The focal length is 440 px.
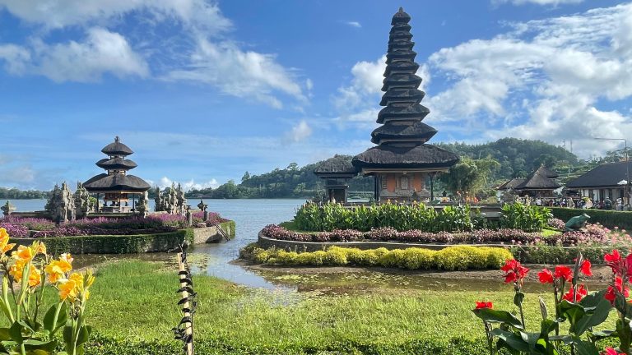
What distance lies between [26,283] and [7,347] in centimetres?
60

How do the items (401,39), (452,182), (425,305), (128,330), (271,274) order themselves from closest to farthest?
(128,330) → (425,305) → (271,274) → (401,39) → (452,182)

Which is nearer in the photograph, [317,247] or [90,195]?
[317,247]

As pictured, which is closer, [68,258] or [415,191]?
[68,258]

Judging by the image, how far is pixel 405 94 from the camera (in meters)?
36.1

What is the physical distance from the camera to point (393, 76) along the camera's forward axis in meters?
37.0

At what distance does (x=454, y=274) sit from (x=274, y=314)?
25.6 feet

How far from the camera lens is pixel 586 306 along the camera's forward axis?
3.27 meters

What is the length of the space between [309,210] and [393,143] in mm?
14527

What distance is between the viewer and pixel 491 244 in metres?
16.3

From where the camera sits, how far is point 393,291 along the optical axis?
11500 mm

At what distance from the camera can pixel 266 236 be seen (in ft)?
66.7

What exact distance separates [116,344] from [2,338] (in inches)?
109

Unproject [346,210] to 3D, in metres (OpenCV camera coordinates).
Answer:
(1.42, 1.58, 21.00)

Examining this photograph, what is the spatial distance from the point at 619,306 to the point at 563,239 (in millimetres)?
15193

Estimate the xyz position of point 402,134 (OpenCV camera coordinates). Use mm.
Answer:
(6582, -3275, 33562)

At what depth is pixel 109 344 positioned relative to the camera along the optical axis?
218 inches

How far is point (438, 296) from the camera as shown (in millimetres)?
10297

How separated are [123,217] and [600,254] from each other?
28694 mm

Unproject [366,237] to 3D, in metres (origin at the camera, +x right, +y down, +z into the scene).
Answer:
(2.13, 2.55, 18.64)

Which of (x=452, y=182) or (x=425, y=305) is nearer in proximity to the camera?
(x=425, y=305)

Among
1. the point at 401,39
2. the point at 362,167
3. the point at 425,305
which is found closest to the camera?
the point at 425,305

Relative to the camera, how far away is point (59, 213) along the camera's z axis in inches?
1003
